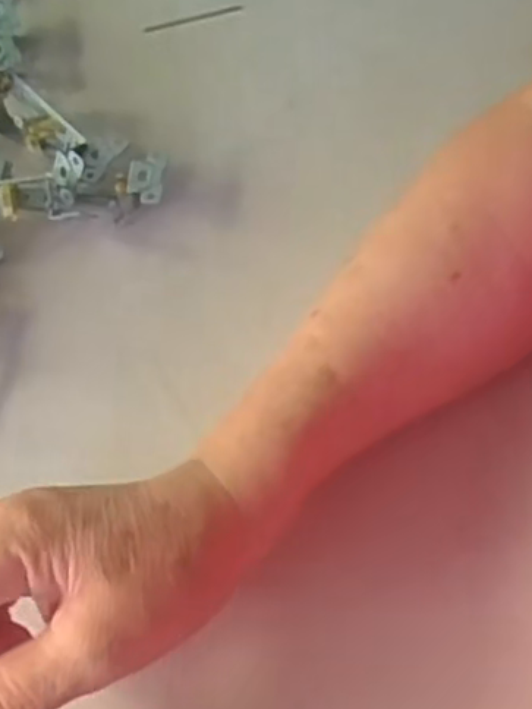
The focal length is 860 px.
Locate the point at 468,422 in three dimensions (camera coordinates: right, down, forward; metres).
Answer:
(0.091, 0.030, 0.389)

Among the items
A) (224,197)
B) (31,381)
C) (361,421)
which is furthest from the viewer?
(224,197)

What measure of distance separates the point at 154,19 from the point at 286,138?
12.0 centimetres

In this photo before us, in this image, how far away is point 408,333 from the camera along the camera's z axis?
1.135ft

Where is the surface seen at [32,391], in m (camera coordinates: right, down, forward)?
(-0.115, 0.018, 0.425)

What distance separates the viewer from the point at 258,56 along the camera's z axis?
0.505m

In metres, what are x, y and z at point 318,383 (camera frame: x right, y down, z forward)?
(0.021, 0.011, 0.337)

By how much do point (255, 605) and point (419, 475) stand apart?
9.1 cm

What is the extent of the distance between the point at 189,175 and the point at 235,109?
53 millimetres

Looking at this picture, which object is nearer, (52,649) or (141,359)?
(52,649)

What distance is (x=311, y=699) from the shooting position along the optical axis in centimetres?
35.6

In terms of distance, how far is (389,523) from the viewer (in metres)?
0.377

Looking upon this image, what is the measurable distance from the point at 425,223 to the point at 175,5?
263 mm

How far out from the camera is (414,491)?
381 mm

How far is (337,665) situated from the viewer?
360 mm

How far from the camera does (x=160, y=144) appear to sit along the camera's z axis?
0.482 m

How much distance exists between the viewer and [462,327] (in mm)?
354

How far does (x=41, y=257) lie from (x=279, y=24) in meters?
0.204

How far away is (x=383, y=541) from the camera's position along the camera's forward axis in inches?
14.79

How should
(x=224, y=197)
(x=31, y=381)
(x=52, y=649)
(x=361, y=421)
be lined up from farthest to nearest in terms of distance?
(x=224, y=197)
(x=31, y=381)
(x=361, y=421)
(x=52, y=649)

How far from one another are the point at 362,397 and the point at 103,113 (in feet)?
0.837

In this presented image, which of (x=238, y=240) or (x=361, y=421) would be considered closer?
(x=361, y=421)

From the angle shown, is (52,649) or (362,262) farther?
(362,262)
